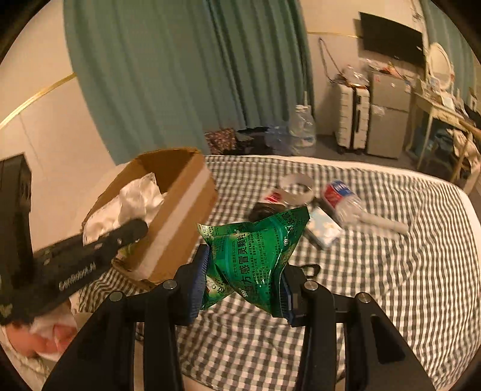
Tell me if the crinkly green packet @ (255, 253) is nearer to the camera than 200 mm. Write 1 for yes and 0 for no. 1
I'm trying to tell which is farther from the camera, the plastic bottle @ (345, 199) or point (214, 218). Point (214, 218).
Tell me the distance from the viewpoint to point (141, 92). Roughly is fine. 828 mm.
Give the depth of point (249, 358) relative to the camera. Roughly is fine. 206 mm.
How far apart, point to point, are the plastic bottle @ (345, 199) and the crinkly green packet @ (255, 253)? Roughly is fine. 284 mm.
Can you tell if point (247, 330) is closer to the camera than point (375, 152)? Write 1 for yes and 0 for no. 1
